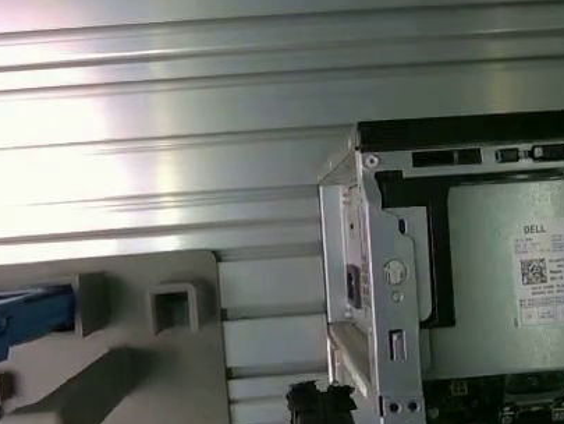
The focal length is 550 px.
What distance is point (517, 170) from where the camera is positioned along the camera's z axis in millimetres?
211

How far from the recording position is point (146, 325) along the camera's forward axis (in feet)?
1.197

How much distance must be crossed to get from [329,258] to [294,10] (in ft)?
0.565

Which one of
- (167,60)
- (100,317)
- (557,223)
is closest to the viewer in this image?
(557,223)

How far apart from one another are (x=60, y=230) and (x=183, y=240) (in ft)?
0.273

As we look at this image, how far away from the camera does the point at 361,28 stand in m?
0.381

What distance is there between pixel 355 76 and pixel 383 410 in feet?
0.805

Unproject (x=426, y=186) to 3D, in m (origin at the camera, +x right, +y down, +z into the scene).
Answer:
(0.055, -0.010, 0.209)

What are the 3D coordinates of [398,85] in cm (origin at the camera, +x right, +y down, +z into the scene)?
(8.1, -8.7, 38.1)

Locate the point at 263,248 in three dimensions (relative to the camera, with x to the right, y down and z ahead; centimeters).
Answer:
(-1.2, 2.5, 37.4)

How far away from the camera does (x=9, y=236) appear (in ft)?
1.216

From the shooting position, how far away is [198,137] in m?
0.376

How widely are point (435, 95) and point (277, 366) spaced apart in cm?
21.4

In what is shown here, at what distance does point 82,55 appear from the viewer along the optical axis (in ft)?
1.235

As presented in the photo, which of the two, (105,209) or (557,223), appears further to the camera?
(105,209)

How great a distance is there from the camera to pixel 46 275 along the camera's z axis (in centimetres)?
36.7

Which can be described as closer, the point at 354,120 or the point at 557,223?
the point at 557,223

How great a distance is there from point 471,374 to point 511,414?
0.554 feet

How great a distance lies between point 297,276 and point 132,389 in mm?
132

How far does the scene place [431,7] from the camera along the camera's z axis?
0.383 metres

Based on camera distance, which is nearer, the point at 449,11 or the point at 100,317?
the point at 100,317

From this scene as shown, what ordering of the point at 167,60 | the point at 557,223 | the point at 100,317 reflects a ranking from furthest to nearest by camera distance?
the point at 167,60
the point at 100,317
the point at 557,223

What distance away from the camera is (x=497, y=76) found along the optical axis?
0.383 meters
